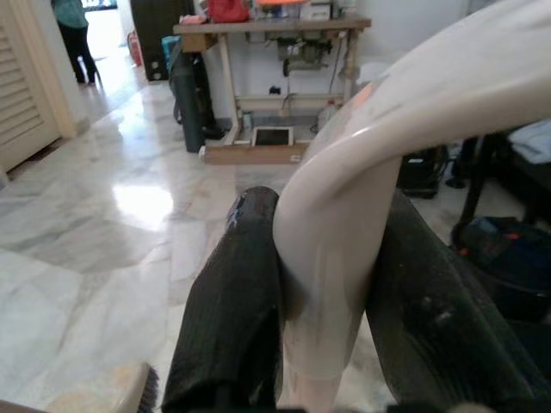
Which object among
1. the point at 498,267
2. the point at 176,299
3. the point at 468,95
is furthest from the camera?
the point at 176,299

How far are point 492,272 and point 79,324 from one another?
1170 mm

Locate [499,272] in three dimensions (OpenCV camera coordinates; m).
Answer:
(0.559, 0.177, 0.861)

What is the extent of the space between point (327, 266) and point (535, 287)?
1.016 m

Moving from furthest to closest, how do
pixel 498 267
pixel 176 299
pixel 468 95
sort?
pixel 176 299 > pixel 498 267 > pixel 468 95

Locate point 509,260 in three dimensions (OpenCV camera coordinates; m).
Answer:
(0.588, 0.148, 0.868)

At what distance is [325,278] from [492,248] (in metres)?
0.997

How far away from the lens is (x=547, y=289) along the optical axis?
0.825 meters

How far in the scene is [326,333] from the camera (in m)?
0.081

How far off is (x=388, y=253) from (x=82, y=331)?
1.192 meters

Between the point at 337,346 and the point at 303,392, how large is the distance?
2.7 cm

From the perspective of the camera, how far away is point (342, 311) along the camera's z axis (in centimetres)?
7.5

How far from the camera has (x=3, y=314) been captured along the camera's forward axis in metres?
1.098

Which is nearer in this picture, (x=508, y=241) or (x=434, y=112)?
(x=434, y=112)

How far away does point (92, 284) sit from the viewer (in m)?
1.197

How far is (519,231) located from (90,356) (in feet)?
3.988

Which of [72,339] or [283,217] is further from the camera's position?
[72,339]

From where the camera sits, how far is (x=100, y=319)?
1.065m

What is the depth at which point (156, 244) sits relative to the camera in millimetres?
1365

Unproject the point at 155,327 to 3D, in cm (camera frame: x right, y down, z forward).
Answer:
(-35.8, 37.5, 103.1)

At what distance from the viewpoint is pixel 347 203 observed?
0.190 ft

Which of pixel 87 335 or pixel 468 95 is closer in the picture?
pixel 468 95

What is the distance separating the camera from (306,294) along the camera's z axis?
7.1cm
